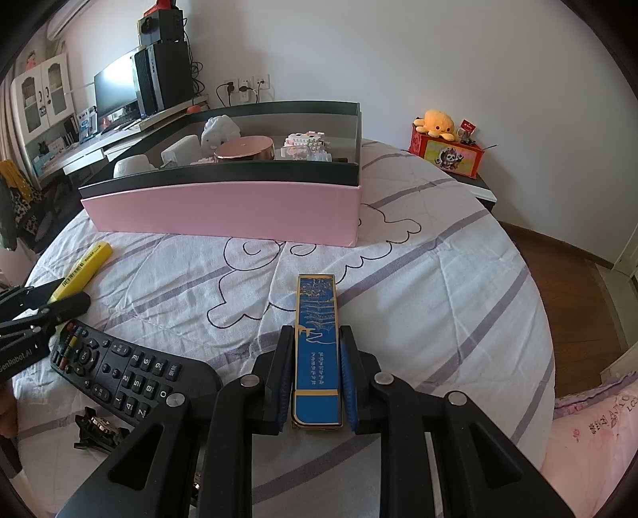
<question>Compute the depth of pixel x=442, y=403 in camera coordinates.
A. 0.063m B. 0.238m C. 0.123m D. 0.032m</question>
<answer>A</answer>
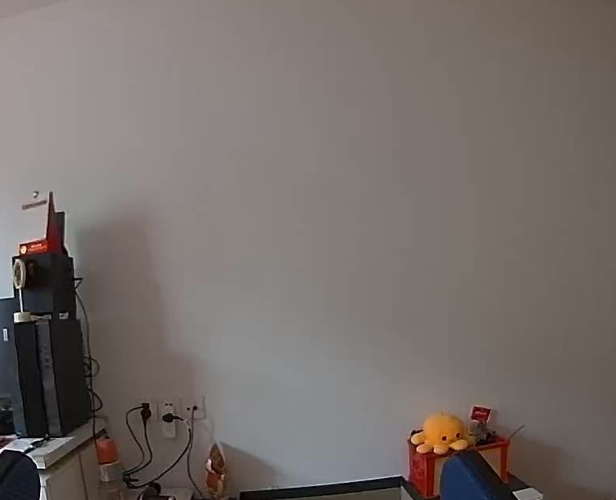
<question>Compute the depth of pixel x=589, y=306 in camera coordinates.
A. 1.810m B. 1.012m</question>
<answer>A</answer>
